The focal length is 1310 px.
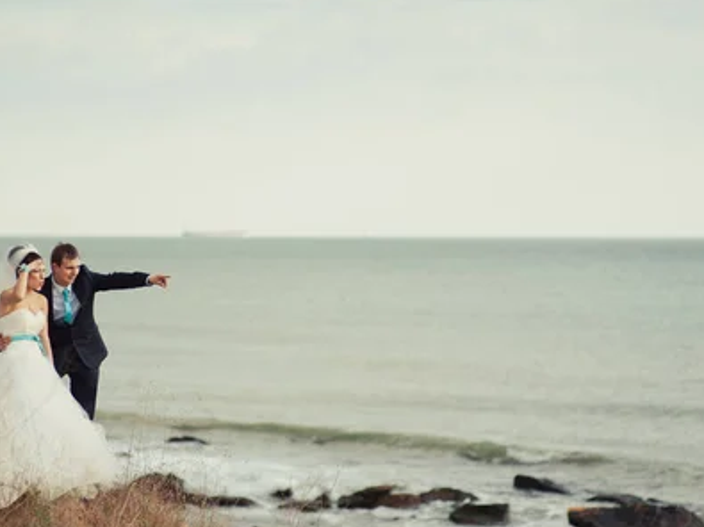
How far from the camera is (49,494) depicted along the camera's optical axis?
31.9 ft

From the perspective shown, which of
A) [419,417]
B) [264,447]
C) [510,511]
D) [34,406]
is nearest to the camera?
[34,406]

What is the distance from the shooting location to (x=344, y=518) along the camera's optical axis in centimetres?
1973

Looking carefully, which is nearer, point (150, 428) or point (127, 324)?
point (150, 428)

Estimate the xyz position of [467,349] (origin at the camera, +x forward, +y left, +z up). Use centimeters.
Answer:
(5579, -490, -366)

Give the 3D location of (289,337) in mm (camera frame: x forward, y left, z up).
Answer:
(61652, 2936, -3479)

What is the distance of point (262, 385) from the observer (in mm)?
41338

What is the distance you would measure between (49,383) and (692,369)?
4117cm

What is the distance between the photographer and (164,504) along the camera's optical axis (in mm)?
10551

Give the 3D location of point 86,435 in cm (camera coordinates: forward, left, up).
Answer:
(1024, 208, -135)

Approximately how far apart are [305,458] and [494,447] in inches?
175

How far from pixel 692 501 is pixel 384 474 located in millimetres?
5491

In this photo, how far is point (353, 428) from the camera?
3165 cm

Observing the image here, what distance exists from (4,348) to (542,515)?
1224 cm

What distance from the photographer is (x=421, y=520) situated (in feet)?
64.8

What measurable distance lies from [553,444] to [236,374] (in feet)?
54.7

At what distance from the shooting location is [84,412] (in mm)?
11030

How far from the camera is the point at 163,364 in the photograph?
47657 millimetres

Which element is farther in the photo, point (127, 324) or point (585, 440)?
point (127, 324)

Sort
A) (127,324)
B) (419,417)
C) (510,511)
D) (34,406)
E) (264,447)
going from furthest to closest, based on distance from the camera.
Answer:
1. (127,324)
2. (419,417)
3. (264,447)
4. (510,511)
5. (34,406)

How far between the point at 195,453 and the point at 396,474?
4.43 meters

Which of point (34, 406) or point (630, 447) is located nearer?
point (34, 406)

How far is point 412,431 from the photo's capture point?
3099 cm
